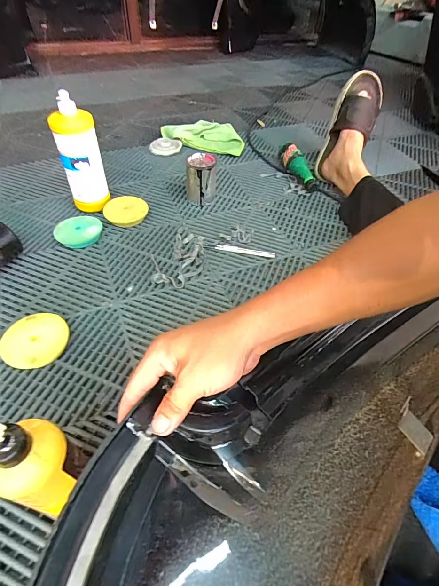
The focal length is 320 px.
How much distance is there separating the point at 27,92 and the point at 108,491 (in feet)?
5.134

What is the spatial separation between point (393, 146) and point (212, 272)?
0.818 metres

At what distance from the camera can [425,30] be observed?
62.31 inches

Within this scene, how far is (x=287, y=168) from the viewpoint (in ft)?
2.952

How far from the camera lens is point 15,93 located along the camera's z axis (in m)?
1.264

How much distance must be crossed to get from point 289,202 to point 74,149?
0.510 m

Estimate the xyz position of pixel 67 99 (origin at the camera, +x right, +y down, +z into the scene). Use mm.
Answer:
(-290, -370, 619)

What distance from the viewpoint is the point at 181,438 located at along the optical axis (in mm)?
289

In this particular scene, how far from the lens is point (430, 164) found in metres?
1.009

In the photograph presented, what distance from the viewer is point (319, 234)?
76.5cm

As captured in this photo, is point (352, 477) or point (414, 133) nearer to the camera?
point (352, 477)

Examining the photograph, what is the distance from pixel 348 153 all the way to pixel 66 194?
0.701 m

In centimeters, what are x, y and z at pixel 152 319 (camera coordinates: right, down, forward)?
(-12.2, 4.8, 58.4)

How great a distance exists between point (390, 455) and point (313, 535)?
11.0 cm

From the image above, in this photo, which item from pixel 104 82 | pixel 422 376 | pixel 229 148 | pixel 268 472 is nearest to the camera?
pixel 268 472

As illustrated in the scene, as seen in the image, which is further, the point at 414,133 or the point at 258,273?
the point at 414,133

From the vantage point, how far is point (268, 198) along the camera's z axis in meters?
0.844

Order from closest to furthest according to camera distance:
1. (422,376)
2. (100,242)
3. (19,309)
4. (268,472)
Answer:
(268,472) < (422,376) < (19,309) < (100,242)

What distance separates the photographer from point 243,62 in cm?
149.3

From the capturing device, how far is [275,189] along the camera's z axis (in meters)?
0.868

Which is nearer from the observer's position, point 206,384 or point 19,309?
point 206,384

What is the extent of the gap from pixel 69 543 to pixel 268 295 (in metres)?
0.231

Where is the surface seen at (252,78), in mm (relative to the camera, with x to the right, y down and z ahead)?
(137, -897, 1354)
